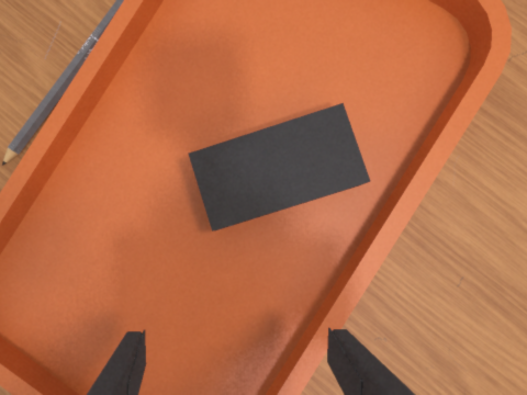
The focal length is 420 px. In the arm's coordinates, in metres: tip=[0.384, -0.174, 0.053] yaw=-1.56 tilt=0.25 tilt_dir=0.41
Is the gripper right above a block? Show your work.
Block: pixel (279, 167)
Going straight down, the gripper lands at: (240, 313)
Offset right in the image ≈ 0.018 m
Offset up in the image ≈ 0.066 m
Image right, in the arm's axes = (cos(yaw), sin(yaw)) = (cos(-1.56), sin(-1.56)) = (0.011, -1.000)
Image up, in the arm's axes = (-sin(yaw), cos(yaw)) = (1.000, 0.011)
Move = offset right * image right + offset up * image up = 0.018 * (0.011, -1.000) + 0.066 * (1.000, 0.011) = (0.066, -0.017) m
Target = tip + move = (0.384, -0.174) + (0.066, -0.017) = (0.450, -0.191) m
Distance to move = sqrt(0.066^2 + (-0.017)^2) = 0.068 m
Lined up (within 0.02 m)? 0.068 >= 0.02, so no
